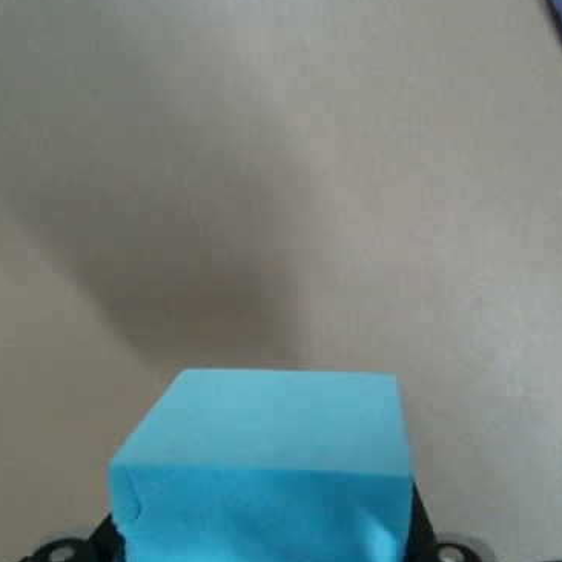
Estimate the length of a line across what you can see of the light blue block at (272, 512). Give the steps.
True size ≈ 5.9 cm
Opposite edges: (112, 512), (409, 512)
Size in pixels = 409 − 112 = 297 px
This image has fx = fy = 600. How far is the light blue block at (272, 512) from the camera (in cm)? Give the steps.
Depth = focal length × true size ÷ size in pixels = 600 × 5.9 ÷ 297 = 11.9 cm
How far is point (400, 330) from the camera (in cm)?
24.8
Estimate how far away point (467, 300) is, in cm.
24.5
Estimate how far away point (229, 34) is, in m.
0.220
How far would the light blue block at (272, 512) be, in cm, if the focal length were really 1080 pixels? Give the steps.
Depth = focal length × true size ÷ size in pixels = 1080 × 5.9 ÷ 297 = 21.5 cm
